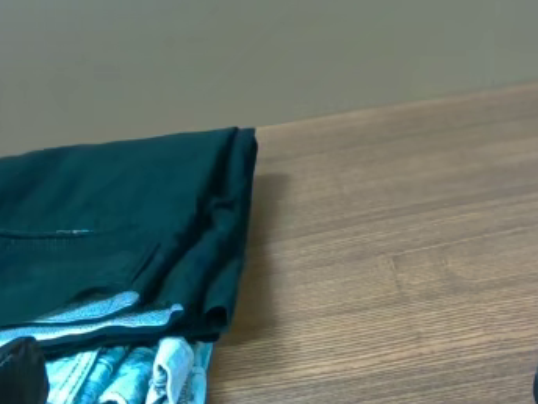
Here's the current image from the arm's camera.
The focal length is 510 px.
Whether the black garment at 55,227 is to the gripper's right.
no
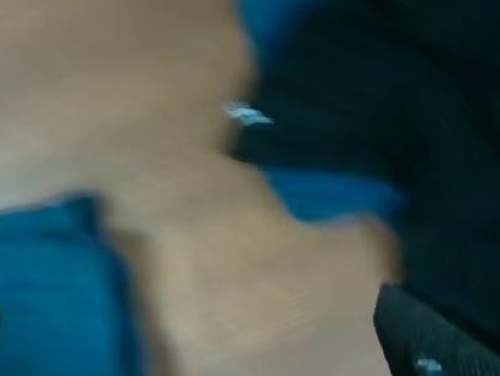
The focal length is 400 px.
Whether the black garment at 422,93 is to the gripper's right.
yes
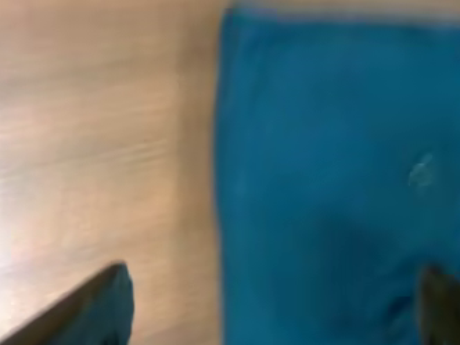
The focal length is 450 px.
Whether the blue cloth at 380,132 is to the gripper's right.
yes
